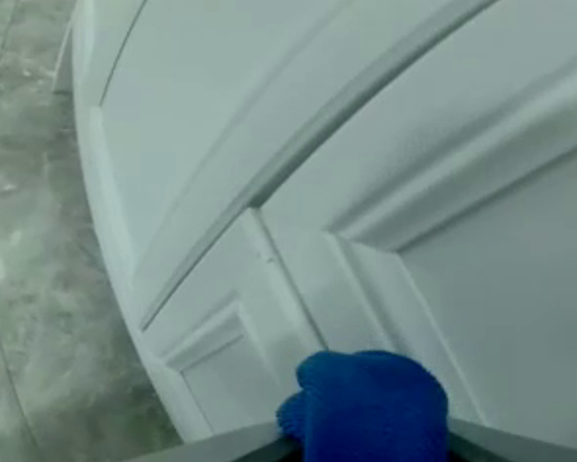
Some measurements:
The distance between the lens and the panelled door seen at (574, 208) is 58mm.
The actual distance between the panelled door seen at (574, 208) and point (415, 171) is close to 48mm.
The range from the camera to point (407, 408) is 64mm.
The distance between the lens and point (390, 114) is 89mm.
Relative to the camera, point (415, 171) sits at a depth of 85mm.
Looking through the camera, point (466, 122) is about 73mm away.
